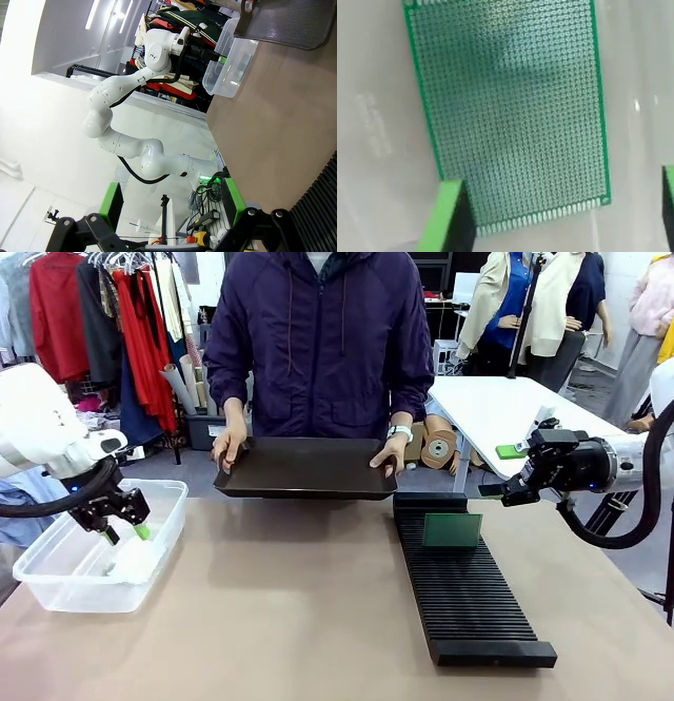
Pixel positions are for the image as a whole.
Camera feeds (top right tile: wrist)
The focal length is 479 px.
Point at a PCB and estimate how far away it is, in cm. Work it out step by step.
Pixel: (507, 98)
Endpoints: (426, 117), (602, 87)
Span in the image = sqrt((602 - 426)^2 + (117 - 87)^2) = 179 px
Real span: about 8.1 cm
Depth = focal length * real span / span in the image = 479 * 8.1 / 179 = 21.7 cm
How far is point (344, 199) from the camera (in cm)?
20.6
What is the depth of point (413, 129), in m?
0.206
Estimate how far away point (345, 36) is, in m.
0.189
